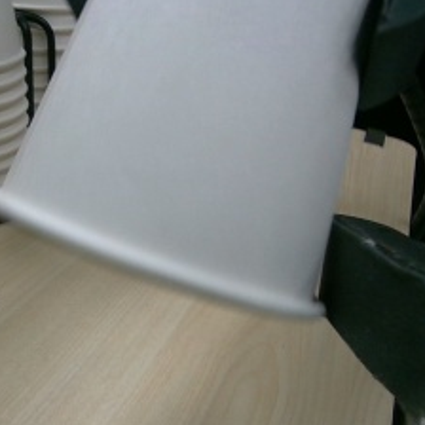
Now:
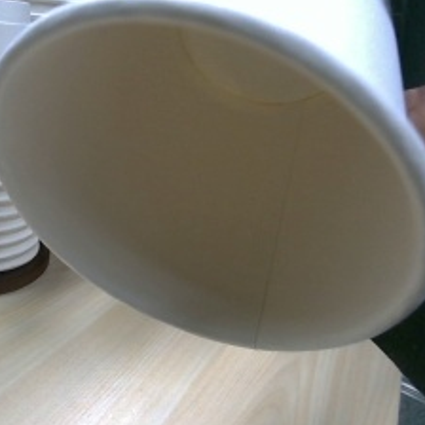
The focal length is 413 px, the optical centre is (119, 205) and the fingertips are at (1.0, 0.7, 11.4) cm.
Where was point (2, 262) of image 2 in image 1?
out of view
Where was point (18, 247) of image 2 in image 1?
[7, 176]
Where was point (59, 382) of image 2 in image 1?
[52, 315]
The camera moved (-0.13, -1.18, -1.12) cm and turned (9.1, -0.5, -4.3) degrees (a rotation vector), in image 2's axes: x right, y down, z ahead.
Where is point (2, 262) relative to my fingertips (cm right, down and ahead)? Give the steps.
Match in image 1: out of view, so can't triangulate
Depth by eye: about 30.4 cm
Right of the camera = (x - centre x) * depth / focal length = (2 - 119) * 30.4 / 413 = -8.6 cm
Down from the camera = (y - centre y) * depth / focal length = (262 - 205) * 30.4 / 413 = 4.2 cm
Offset = (right, down, depth) - fingertips = (-8.6, 4.2, 30.4) - (1.0, 0.7, 11.4) = (-9.6, 3.5, 19.0) cm
Between the fingers? no
